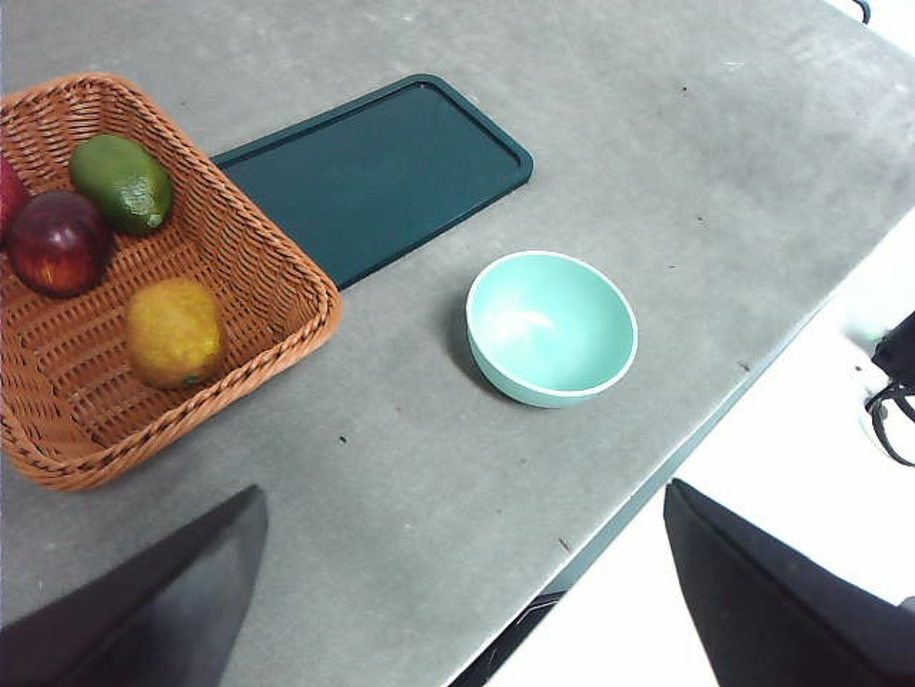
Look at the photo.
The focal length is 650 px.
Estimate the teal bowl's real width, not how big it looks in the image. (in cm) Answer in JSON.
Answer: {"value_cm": 12.1}
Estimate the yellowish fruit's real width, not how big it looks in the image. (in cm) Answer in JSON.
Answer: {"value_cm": 4.9}
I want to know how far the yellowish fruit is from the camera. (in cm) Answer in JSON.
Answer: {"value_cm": 43.4}
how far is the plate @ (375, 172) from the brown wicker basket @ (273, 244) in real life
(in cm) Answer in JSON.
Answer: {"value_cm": 17.0}
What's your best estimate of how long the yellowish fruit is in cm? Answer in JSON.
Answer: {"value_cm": 7.5}
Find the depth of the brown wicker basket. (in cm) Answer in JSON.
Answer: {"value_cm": 42.2}
